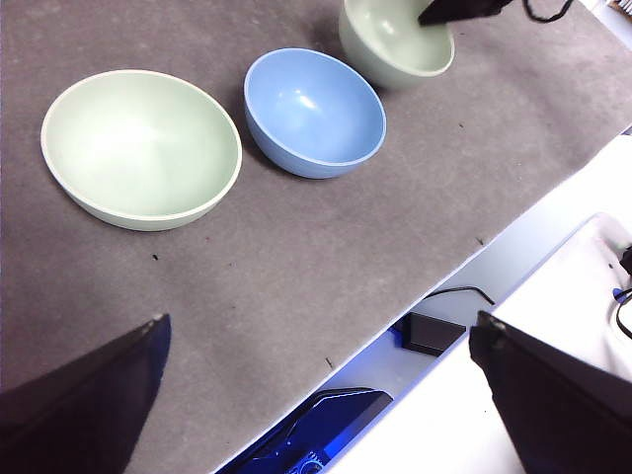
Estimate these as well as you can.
How far to go forward till I'm level with the matching pale green bowl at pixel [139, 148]?
(A) 2.3 in (B) 5.0 in (C) 11.0 in
Answer: C
Up or down, and how much, to bring the fingers in line with the matching pale green bowl in the wrist camera picture?
Answer: up 0.3 in
Sideways adjustment for the matching pale green bowl?
(A) left 6.1 in (B) right 6.1 in
Answer: A
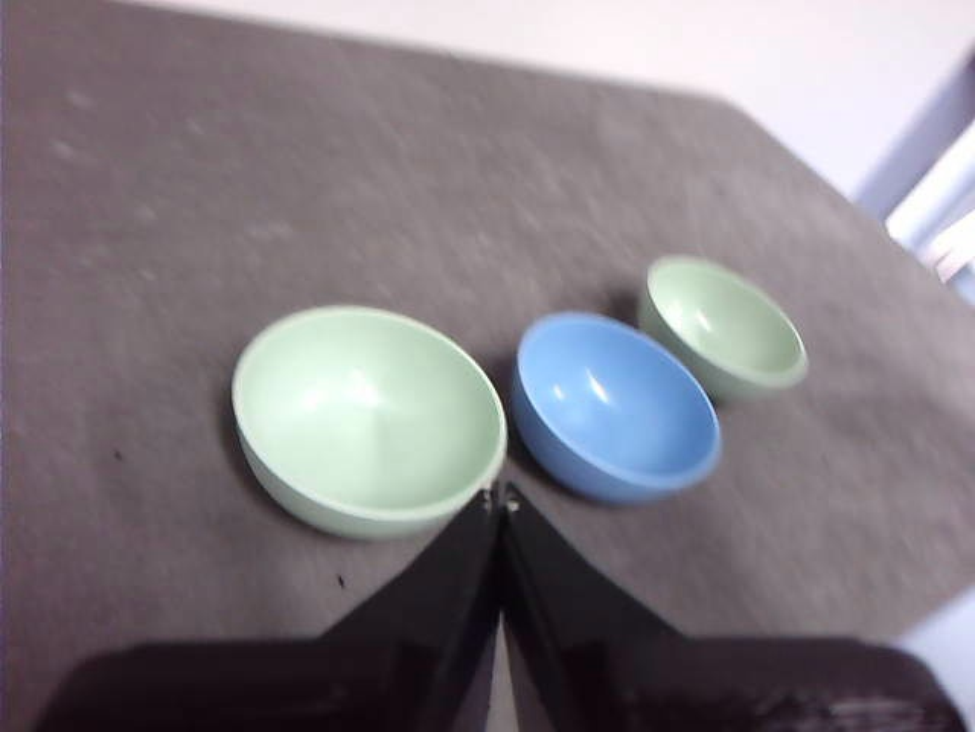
How far to go forward till I'm level with the blue bowl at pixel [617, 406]?
(A) 8.1 in (B) 13.4 in
Answer: B
Sideways adjustment for the blue bowl?
(A) right 3.3 in (B) left 3.3 in
Answer: A
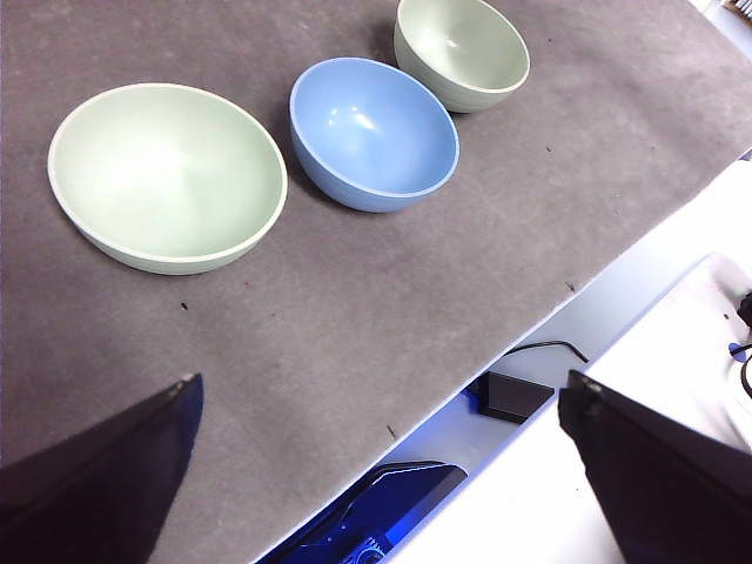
How far to go forward till I'm level with the blue ridged bowl at pixel [374, 132]?
(A) 7.7 in (B) 15.1 in (C) 2.0 in (D) 3.9 in
Answer: B
Sideways adjustment for the pale green bowl at pixel [168, 176]?
(A) left 6.1 in (B) right 6.1 in
Answer: A
